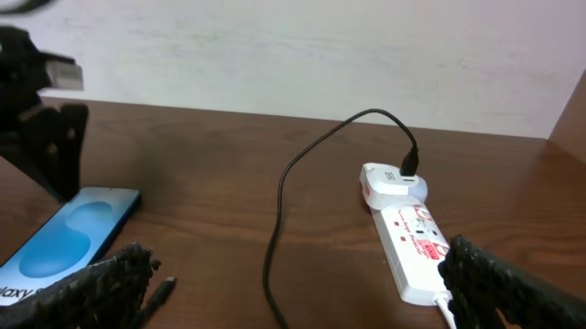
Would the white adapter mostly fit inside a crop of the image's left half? no
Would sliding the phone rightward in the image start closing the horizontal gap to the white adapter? yes
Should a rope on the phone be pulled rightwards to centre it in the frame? yes
